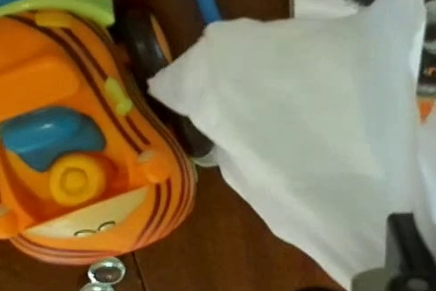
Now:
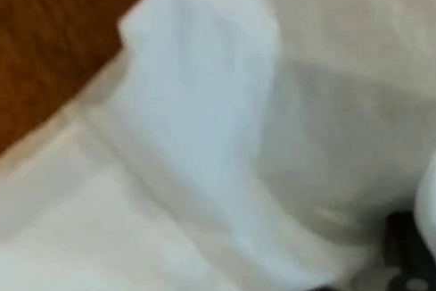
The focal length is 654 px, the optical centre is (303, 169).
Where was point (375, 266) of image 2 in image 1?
moved
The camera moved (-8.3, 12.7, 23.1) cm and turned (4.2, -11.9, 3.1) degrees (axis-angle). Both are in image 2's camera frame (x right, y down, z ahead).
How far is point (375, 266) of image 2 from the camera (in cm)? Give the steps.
Same point in image 1: it moved, so can't triangulate
Depth by eye ≈ 15.5 cm
